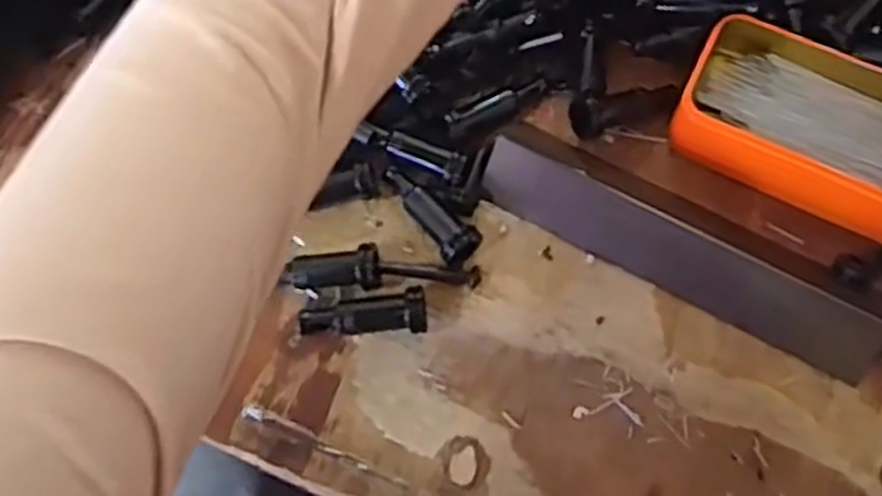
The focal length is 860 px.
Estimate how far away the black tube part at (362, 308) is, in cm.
45.3
